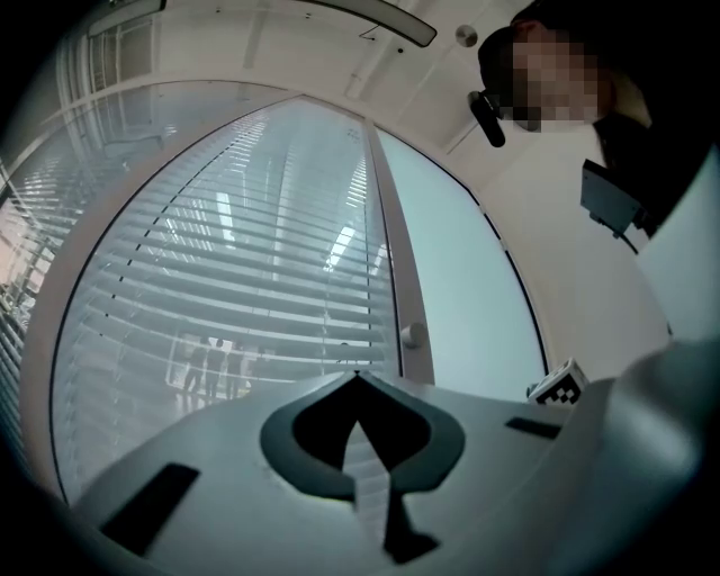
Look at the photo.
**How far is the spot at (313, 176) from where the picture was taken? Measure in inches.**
about 10.9in

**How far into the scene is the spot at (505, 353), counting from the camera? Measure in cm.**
about 37.2cm

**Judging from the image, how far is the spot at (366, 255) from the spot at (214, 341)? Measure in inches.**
about 8.1in

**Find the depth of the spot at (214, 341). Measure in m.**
about 0.128m

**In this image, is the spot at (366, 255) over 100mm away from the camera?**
yep

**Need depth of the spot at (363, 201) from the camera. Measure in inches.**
about 11.8in

